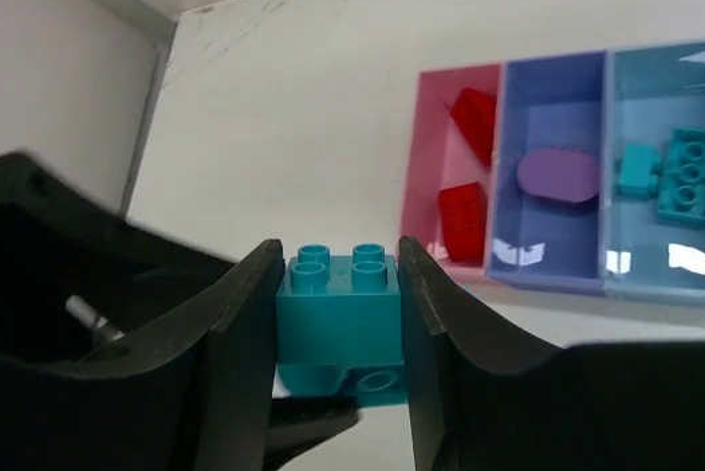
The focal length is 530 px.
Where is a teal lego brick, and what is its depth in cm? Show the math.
Location: (696, 150)
Edge pixels: (682, 224), (698, 128)
Apparent size = sqrt((698 - 682)^2 + (224 - 128)^2) = 97 px
Actual size ≈ 6.8 cm
Depth = focal length * actual size / apparent size = 530 * 6.8 / 97 = 37.2 cm
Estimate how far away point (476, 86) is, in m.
0.452
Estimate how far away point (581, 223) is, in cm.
41.0
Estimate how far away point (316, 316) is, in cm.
12.8
